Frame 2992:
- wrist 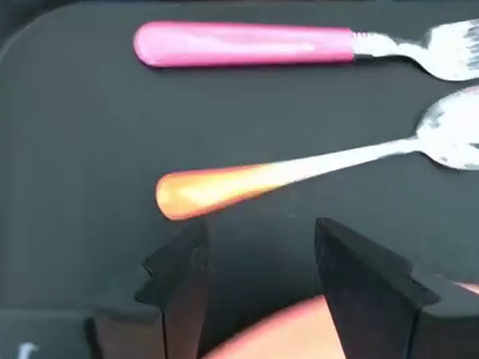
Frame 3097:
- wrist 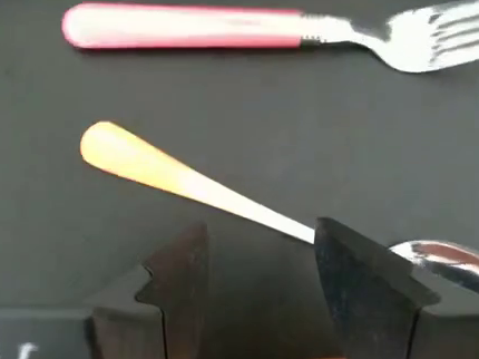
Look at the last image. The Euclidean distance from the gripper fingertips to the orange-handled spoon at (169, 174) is 4.6cm.
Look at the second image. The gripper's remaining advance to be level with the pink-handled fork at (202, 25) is 5.9cm.
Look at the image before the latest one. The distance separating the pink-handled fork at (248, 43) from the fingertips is 8.7cm.
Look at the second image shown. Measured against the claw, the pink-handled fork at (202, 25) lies left.
